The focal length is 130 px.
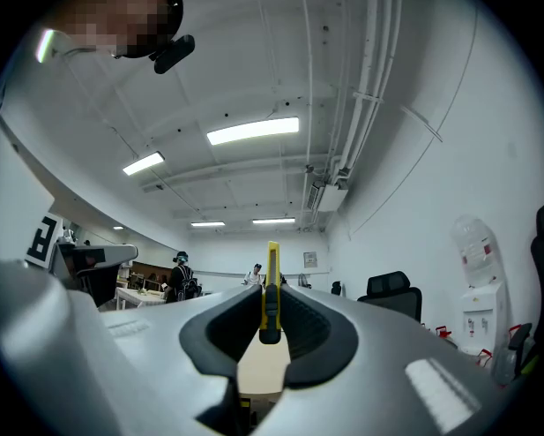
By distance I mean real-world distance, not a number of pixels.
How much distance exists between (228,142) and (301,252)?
14.079 ft

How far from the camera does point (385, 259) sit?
5.635 feet

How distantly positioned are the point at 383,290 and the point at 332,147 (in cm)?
238.1

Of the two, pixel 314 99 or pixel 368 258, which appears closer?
pixel 314 99

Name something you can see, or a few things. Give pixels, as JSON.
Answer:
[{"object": "knife", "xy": [272, 274]}]

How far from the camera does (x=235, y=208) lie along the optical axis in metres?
4.350

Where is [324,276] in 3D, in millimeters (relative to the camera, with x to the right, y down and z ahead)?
(1956, 2170, 4506)

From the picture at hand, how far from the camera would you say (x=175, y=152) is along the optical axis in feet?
8.111

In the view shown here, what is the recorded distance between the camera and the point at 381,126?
1.456 metres

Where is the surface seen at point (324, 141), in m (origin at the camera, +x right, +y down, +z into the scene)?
(1.071, -1.547, 2.385)

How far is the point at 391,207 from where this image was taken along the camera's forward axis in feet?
5.248

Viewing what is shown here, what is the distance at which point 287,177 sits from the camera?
319.9 centimetres

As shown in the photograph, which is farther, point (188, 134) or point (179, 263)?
point (188, 134)

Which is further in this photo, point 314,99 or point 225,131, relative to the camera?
point 314,99

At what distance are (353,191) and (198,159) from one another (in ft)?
11.877

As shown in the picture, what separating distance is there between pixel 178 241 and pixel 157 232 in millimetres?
1106

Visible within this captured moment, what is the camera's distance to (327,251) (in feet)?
15.914

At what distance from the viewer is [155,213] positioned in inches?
144.92
